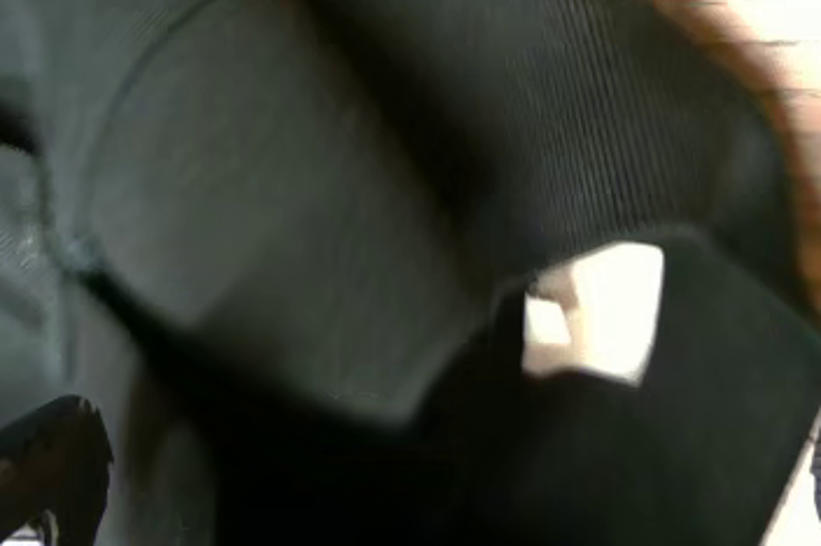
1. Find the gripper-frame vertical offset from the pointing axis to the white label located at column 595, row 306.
2.8 centimeters down.
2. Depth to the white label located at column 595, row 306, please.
16.8 centimeters.
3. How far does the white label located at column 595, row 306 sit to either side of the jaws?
3.0 centimeters to the right.
